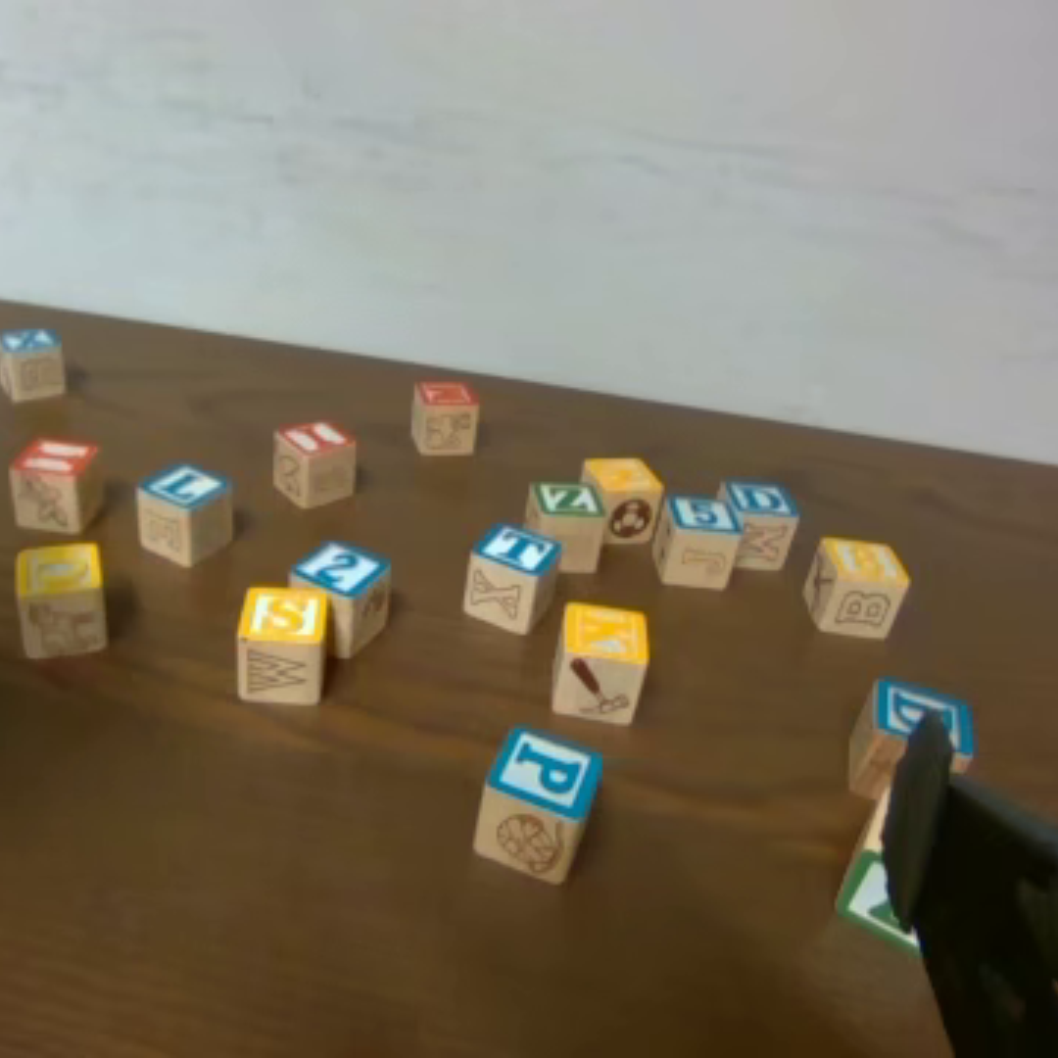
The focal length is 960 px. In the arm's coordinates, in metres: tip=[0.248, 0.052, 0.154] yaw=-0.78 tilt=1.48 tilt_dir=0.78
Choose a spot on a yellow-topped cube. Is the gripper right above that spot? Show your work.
Yellow-topped cube: pixel (57, 571)
Going straight down, the gripper lands: below the picture
Offset right in the picture ≈ -0.124 m
Offset up in the picture ≈ 0.233 m
Picture right, in the arm's axes = (cos(yaw), sin(yaw)) = (cos(-0.78), sin(-0.78)) = (0.711, -0.703)
Picture up, in the arm's axes = (-sin(yaw), cos(yaw)) = (0.703, 0.711)
Move = offset right × picture right + offset up × picture up = -0.124 × (0.711, -0.703) + 0.233 × (0.703, 0.711) = (0.076, 0.253) m
New position = tip + move = (0.248, 0.052) + (0.076, 0.253) = (0.324, 0.305) m
Length of the move = √(0.076² + 0.253²) = 0.264 m
Lined up (within 0.02 m)? 0.264 ≥ 0.02, so no
